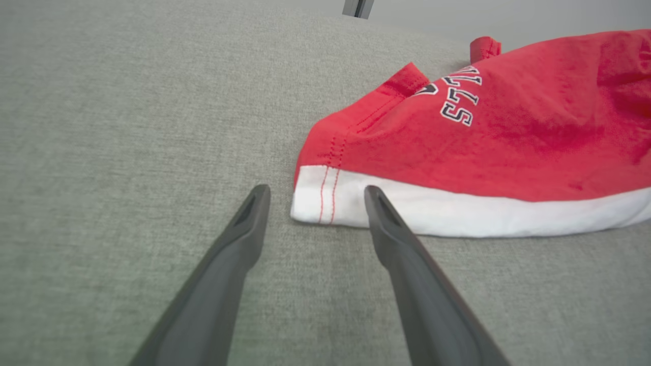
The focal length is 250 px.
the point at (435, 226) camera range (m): 0.12
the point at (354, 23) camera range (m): 0.28
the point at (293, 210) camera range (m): 0.11
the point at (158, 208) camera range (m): 0.10
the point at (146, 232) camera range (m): 0.10
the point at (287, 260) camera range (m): 0.10
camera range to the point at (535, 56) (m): 0.18
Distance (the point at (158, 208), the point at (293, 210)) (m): 0.06
